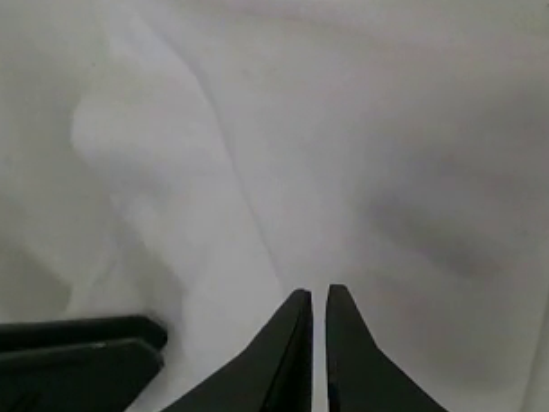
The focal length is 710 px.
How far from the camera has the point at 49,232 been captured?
0.32m

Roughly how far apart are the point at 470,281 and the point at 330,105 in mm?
63

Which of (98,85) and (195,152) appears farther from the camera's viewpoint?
(98,85)

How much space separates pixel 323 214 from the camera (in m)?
0.21

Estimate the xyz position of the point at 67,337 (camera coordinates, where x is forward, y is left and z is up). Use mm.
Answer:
(238, 67, -43)

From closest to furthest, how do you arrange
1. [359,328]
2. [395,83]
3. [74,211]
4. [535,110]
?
[359,328] < [535,110] < [395,83] < [74,211]

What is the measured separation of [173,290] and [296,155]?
7.7 cm

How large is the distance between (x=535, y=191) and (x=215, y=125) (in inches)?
4.19

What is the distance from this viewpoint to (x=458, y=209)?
179mm

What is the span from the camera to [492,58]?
0.549 feet

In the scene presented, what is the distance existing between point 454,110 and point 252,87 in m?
0.07

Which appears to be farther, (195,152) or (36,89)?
(36,89)

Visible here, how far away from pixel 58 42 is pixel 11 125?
0.05 meters

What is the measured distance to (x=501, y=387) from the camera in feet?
0.58

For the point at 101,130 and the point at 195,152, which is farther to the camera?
the point at 101,130

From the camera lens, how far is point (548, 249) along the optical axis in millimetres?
164

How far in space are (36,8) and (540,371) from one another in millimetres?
244

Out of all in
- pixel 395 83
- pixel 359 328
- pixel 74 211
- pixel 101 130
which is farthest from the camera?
pixel 74 211

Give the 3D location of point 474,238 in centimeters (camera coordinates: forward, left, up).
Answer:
(17.6, -5.1, -0.8)

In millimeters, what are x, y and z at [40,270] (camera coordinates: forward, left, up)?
(326, 103, -29)

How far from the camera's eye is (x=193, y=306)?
24.9 centimetres

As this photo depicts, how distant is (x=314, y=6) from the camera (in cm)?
20.1

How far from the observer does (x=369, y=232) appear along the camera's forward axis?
19.7cm
